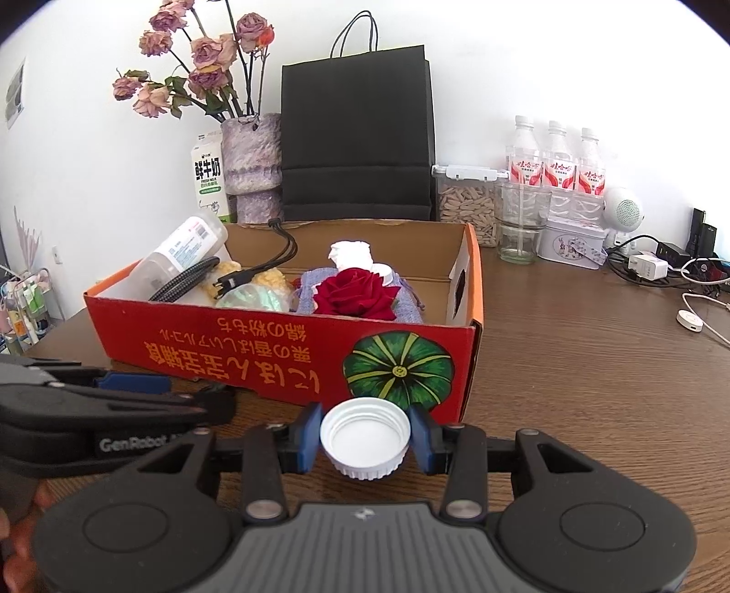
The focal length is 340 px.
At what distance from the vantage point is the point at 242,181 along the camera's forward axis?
540 mm

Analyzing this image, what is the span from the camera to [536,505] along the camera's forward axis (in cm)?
5.3

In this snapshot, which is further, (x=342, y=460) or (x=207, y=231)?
(x=207, y=231)

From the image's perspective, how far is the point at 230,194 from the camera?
56.4 cm

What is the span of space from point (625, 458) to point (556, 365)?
0.100 m

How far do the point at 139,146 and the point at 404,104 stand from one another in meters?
0.751

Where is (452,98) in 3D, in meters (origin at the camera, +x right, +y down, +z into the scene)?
(0.152, -0.405, 0.482)

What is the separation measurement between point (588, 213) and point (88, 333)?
30.16 inches

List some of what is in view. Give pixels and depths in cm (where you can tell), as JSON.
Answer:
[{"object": "black paper bag", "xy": [357, 136], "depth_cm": 46.8}, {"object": "tin", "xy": [570, 246], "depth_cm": 43.0}, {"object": "glass", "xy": [520, 223]}, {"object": "milk carton", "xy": [211, 177], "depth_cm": 58.3}, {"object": "seed container", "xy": [465, 205], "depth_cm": 47.9}, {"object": "white screw cap", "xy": [365, 433], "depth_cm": 13.3}]

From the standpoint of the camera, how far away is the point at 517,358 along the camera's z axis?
0.816 ft

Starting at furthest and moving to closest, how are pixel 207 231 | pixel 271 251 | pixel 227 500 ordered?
pixel 271 251, pixel 207 231, pixel 227 500

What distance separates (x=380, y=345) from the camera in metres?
0.169

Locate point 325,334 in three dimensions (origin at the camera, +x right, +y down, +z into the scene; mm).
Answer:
(-21, 2, 173)

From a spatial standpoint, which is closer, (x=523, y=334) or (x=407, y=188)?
(x=523, y=334)

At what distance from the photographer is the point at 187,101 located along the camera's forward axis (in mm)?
457

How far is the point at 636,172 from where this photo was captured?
0.429 m

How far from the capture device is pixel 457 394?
174mm

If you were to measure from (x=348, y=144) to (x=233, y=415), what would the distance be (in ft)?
1.462
